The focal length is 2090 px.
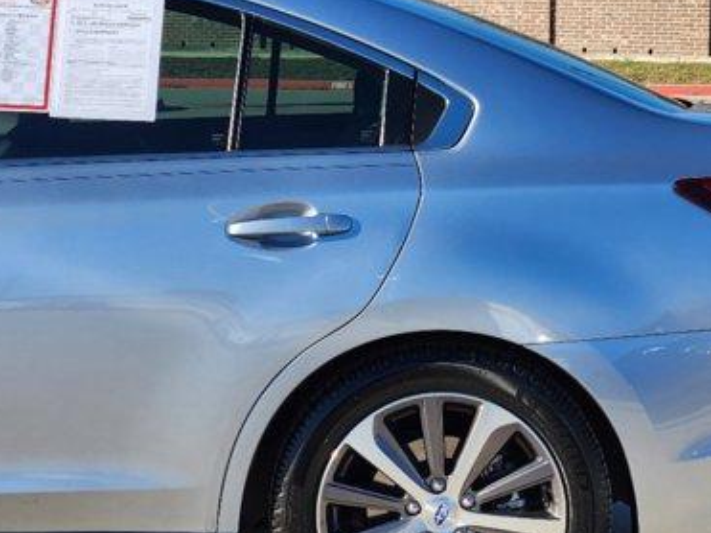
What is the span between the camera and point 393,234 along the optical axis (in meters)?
4.74

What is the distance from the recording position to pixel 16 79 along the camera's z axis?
195 inches

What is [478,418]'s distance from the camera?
480 cm

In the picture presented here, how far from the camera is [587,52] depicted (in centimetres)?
4164

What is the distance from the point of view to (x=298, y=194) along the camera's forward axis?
15.7ft

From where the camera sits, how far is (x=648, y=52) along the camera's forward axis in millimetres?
41470

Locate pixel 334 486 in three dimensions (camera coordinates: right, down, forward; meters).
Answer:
(-0.05, 0.51, 4.82)

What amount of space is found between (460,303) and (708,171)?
2.19ft

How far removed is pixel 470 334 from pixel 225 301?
56 cm

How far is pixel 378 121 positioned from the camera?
4.89 m

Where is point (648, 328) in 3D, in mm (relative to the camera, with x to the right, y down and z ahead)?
(666, 141, 4747)

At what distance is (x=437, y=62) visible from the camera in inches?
194

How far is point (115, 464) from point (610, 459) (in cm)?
115

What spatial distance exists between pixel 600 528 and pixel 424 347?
23.0 inches

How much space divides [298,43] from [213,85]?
22 cm

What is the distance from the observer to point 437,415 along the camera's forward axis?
4802mm

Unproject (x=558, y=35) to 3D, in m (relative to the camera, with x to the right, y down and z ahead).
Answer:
(4.07, -4.63, 42.07)

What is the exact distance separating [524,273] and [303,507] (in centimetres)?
74
